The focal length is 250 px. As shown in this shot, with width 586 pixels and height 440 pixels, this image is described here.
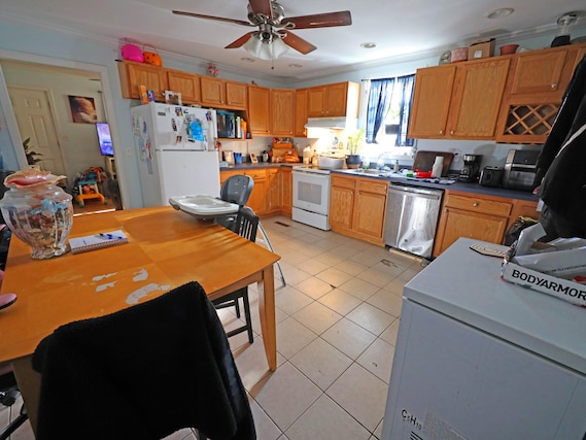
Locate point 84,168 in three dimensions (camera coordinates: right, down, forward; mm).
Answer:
(-4403, -1093, 5616)

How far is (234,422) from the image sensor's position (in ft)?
2.48

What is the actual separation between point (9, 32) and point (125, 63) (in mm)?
952

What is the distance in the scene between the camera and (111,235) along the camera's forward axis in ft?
4.85

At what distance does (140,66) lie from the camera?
3.25 meters

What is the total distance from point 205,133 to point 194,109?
0.30 metres

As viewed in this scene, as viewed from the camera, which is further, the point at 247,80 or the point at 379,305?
the point at 247,80

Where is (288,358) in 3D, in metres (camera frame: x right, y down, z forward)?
(-0.02, 0.90, 1.66)

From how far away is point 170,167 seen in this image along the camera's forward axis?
3.17 m

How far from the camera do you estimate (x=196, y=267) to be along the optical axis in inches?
46.4

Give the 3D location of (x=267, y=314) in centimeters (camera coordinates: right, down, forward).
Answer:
(-14, 52, 141)

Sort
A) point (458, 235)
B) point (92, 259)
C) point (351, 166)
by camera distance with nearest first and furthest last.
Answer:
point (92, 259)
point (458, 235)
point (351, 166)

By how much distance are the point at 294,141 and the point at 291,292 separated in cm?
347

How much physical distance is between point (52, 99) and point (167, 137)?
3.90 meters

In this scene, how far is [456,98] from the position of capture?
273cm

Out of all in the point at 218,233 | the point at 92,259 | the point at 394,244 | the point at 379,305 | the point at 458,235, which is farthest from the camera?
the point at 394,244

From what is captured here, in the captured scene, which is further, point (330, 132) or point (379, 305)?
point (330, 132)

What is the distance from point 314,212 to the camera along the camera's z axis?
13.2ft

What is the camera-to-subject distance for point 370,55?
3390 millimetres

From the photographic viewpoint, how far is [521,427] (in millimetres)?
650

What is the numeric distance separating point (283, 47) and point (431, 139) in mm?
2207

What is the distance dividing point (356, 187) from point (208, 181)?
2.03 m
